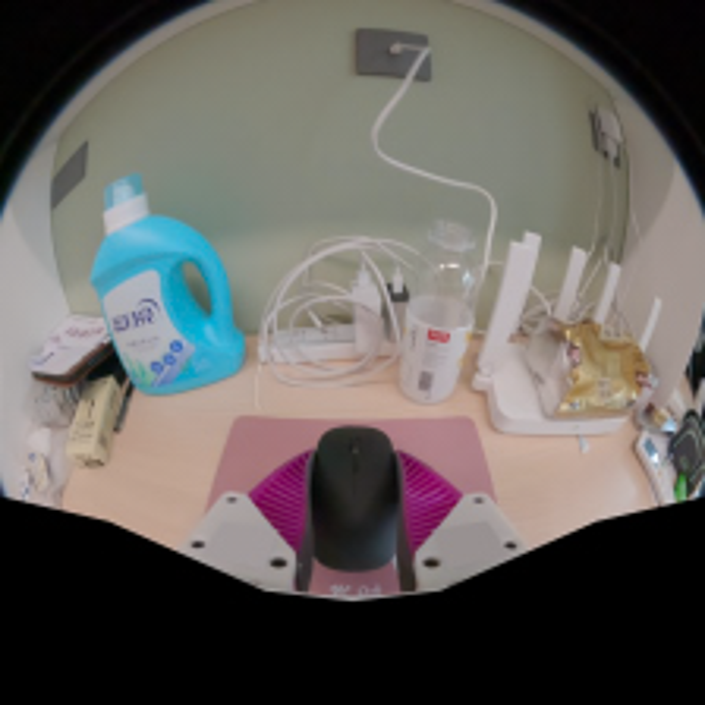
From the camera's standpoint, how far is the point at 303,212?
300 millimetres

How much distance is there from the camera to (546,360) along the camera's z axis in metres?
0.245

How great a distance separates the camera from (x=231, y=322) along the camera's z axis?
313mm

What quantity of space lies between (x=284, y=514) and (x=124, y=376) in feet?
1.326

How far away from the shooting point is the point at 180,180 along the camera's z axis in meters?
0.254

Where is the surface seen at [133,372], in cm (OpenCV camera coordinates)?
(-28.0, 2.7, 26.7)

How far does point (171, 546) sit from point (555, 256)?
60.1cm

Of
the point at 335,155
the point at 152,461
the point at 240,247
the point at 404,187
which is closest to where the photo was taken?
the point at 152,461

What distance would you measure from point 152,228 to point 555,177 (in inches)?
19.95

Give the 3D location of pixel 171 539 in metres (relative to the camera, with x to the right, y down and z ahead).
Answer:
(-0.167, 0.173, 0.160)

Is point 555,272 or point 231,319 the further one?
point 555,272

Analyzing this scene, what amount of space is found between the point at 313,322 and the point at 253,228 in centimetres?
15.4

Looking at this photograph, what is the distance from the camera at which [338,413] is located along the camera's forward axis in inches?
11.35

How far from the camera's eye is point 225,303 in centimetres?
29.3

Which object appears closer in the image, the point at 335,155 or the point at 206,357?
the point at 335,155

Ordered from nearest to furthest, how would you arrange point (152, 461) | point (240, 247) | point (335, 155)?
point (152, 461)
point (335, 155)
point (240, 247)

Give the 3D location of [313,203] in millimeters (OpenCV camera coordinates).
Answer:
(-47, -177, 293)

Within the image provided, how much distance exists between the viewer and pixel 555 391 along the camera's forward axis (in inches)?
8.73

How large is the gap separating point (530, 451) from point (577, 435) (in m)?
0.086

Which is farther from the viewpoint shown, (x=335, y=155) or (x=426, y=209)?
(x=426, y=209)

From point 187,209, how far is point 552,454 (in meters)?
0.538

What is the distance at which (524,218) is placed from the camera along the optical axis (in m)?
0.291

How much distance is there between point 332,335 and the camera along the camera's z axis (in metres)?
0.352
